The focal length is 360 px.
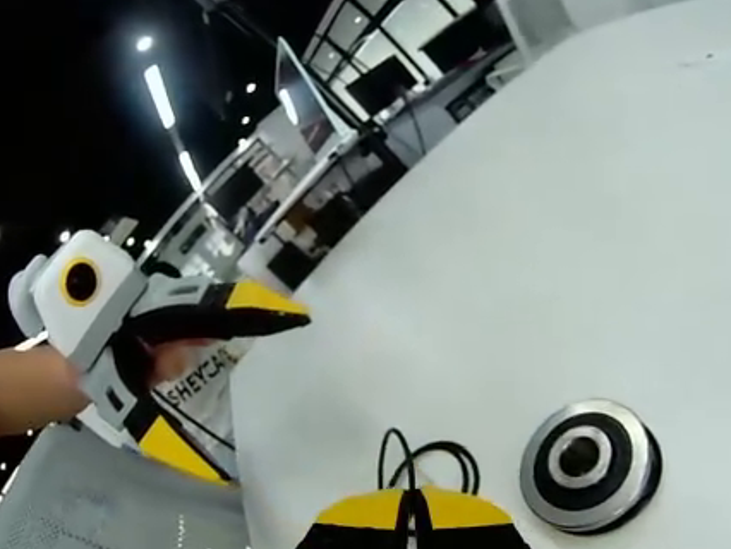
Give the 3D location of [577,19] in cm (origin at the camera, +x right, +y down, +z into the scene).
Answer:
(91.2, -122.7, 115.9)

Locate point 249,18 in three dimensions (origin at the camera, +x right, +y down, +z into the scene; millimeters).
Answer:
(-269, -558, 616)

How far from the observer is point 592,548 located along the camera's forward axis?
0.07 meters

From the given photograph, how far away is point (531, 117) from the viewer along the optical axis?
0.41 meters

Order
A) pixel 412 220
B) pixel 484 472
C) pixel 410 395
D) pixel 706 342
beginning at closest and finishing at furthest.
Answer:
pixel 706 342 < pixel 484 472 < pixel 410 395 < pixel 412 220

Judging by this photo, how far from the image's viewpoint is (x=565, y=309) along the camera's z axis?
0.499 feet

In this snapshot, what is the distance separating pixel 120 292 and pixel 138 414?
0.08m

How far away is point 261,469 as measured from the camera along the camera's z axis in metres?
0.24

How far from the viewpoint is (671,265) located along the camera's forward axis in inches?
4.66

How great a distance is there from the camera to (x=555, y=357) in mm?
137

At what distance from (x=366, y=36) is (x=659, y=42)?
4018 mm

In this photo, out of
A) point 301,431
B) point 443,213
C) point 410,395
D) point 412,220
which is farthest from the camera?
point 412,220

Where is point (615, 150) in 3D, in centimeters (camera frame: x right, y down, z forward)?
(18.4, -10.1, 21.6)

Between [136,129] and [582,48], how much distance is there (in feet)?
11.60

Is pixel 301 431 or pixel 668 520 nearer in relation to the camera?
pixel 668 520

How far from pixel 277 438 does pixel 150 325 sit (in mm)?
133

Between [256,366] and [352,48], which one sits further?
[352,48]

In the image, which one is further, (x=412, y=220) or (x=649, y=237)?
(x=412, y=220)

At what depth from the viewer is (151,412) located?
14.8 cm

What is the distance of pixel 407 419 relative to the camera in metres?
0.18

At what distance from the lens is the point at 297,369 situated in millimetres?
330

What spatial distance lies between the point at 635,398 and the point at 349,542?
0.344 feet

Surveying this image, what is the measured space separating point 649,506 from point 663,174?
0.621ft
